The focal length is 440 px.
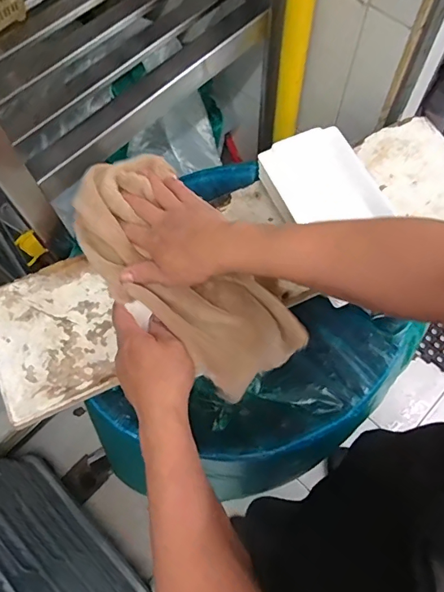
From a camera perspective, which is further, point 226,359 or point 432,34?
point 432,34

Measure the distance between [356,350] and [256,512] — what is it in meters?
0.462

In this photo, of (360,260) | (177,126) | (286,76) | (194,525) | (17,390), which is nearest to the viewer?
(194,525)

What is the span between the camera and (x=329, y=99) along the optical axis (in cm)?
78.1

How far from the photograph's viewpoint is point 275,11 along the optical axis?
2.208 feet

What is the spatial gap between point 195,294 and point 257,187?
0.250 meters

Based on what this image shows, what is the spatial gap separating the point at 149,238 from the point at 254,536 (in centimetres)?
63.4

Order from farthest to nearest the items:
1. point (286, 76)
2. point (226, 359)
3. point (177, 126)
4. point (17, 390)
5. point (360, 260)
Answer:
point (177, 126) → point (286, 76) → point (17, 390) → point (226, 359) → point (360, 260)

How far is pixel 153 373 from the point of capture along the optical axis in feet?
1.411

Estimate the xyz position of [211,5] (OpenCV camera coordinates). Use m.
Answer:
(-0.017, -0.473, 0.722)

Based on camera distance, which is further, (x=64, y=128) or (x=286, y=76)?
(x=64, y=128)

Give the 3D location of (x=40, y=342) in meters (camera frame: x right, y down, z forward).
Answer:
(-0.245, 0.063, 0.599)

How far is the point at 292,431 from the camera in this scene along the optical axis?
1.896ft

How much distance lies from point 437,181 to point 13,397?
2.210 ft

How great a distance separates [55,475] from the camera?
4.165 feet

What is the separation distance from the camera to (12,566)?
76.7 cm

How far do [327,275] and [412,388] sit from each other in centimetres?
121.7

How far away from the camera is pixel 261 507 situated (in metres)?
0.891

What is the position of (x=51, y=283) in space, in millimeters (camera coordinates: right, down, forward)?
(-244, -18, 633)

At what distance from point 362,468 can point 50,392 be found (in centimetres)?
70.8

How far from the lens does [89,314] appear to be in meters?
0.611

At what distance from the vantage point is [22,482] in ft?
3.584

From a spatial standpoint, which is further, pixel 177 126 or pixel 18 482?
pixel 18 482
